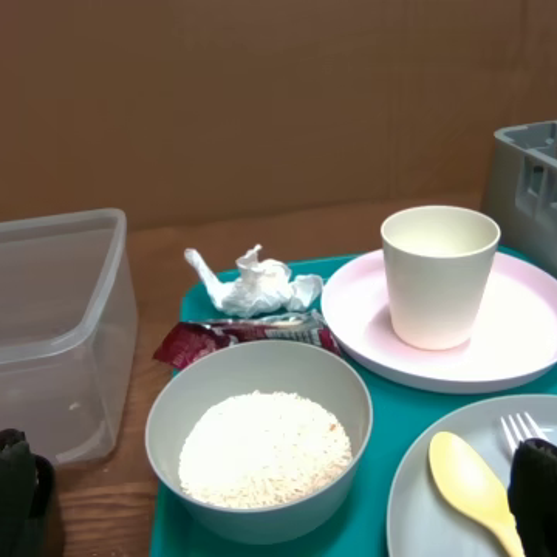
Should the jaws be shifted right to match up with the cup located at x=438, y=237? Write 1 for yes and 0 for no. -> 1
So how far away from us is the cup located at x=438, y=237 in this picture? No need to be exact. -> 36 centimetres
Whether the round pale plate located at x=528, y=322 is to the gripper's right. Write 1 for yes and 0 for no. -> 1
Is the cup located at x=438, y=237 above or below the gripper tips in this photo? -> above
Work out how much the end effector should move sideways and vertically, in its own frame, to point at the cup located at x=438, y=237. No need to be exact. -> right by 12 centimetres / down by 6 centimetres
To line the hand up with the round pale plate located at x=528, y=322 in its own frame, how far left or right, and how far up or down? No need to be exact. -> right by 19 centimetres / down by 12 centimetres
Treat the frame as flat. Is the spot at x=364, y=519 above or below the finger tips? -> below
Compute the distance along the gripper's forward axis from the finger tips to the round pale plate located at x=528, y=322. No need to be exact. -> 25 centimetres
